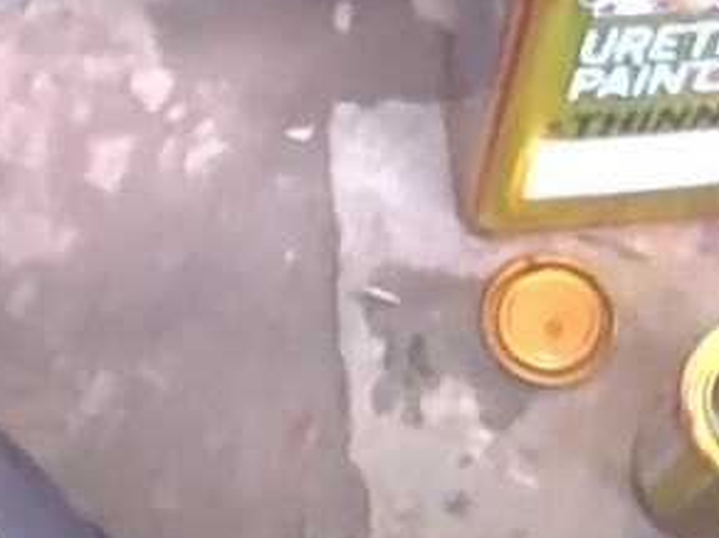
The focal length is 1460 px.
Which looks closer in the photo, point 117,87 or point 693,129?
point 693,129

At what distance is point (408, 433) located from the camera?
70.9cm

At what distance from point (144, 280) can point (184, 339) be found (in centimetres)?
3.9

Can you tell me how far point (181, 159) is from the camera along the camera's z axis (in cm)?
77.3

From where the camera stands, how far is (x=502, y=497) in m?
0.693

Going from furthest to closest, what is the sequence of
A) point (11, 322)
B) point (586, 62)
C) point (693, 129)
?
point (11, 322)
point (693, 129)
point (586, 62)

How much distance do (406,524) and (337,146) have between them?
20.3 cm

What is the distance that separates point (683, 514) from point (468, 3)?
289 millimetres

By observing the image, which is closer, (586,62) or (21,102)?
(586,62)

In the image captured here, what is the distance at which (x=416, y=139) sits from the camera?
763 mm

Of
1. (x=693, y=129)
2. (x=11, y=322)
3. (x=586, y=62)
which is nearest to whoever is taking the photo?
(x=586, y=62)

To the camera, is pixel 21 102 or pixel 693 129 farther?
pixel 21 102

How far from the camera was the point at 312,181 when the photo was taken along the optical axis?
0.762m

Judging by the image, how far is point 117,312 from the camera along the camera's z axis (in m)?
0.741

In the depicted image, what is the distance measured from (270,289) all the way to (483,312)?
109 millimetres

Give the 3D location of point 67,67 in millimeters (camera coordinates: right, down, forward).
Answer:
(-157, -107, 800)

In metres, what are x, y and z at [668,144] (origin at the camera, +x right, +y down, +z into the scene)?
(0.143, -0.057, 0.678)

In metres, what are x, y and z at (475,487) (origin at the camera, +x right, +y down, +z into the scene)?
(0.056, 0.106, 0.696)

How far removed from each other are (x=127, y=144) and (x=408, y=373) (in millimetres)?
198

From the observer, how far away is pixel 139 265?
0.754 meters

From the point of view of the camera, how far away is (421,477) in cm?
69.9

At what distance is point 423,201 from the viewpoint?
74.7 centimetres

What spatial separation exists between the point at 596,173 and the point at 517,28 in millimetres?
129
